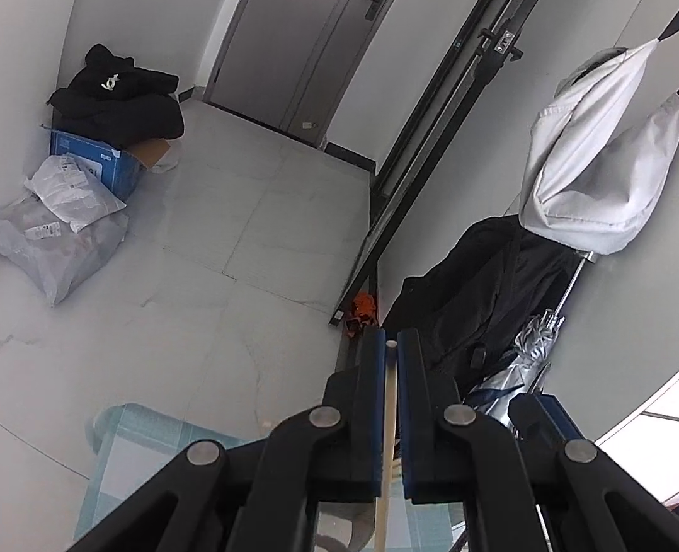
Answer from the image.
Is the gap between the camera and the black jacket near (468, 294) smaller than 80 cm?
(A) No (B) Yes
(B)
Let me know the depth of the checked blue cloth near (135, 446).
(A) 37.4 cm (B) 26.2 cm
(A)
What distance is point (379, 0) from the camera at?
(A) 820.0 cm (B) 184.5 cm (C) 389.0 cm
(B)
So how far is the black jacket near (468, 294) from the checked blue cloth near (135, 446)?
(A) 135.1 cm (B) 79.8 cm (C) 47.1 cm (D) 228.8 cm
(C)
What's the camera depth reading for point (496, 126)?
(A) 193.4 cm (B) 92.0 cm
(B)
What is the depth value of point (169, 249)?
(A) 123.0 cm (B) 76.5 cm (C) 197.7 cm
(A)
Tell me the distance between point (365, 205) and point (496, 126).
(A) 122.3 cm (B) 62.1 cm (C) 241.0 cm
(A)
